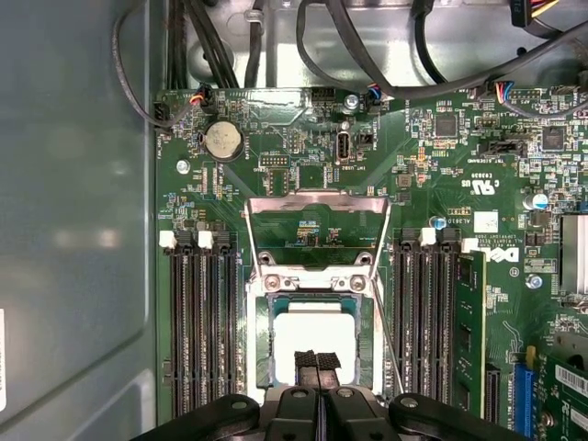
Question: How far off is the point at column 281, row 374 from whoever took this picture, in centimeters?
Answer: 19.4 cm

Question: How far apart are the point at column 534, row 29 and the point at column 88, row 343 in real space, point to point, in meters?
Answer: 0.254 m

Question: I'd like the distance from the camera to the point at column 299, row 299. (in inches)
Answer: 7.8 in

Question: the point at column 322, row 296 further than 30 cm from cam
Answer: no

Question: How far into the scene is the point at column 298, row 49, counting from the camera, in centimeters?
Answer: 20.6 cm

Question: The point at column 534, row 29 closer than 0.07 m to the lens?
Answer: no

